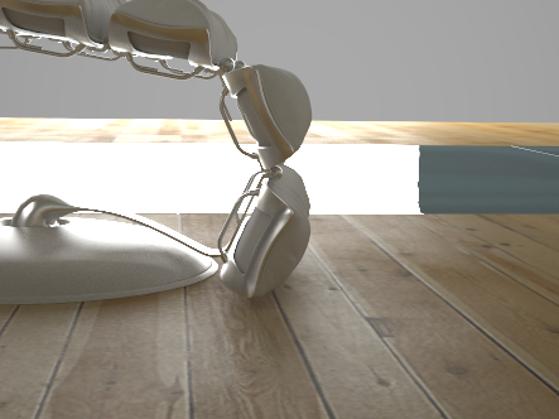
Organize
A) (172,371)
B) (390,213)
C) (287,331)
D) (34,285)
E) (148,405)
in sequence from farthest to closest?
(390,213) → (34,285) → (287,331) → (172,371) → (148,405)

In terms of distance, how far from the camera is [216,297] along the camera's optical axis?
4.83 ft

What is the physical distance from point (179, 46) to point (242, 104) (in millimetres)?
109

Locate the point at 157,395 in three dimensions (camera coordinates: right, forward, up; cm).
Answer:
(-11, 103, -16)

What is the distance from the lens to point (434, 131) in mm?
6072

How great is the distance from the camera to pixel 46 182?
2.97 meters

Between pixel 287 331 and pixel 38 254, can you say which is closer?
pixel 287 331

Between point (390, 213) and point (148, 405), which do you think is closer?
point (148, 405)

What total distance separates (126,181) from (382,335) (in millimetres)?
1849

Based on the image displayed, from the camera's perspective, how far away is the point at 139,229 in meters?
1.71

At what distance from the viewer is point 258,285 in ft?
4.57

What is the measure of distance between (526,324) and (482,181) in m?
1.87

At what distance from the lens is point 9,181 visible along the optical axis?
9.80ft

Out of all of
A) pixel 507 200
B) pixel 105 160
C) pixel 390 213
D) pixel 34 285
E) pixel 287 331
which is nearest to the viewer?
pixel 287 331

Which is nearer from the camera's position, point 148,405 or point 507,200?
point 148,405

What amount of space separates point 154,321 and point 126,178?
71.2 inches

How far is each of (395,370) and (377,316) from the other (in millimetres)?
249

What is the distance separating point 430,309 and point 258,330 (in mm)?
244

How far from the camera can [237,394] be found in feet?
3.39

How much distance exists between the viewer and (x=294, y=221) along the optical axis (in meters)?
1.39

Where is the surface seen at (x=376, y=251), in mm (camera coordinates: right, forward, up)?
(160, 1866, -68)

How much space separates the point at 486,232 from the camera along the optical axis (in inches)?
83.0

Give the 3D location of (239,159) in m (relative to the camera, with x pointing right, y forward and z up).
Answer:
(-0.14, 3.86, 0.17)
